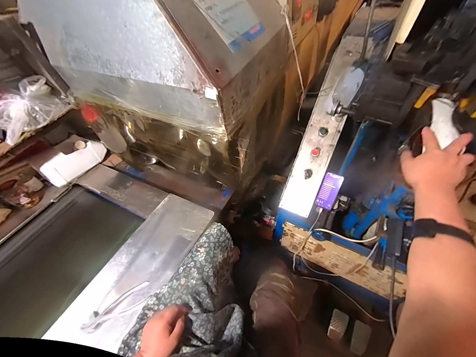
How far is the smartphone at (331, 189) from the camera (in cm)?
88.8
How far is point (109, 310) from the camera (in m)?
0.581
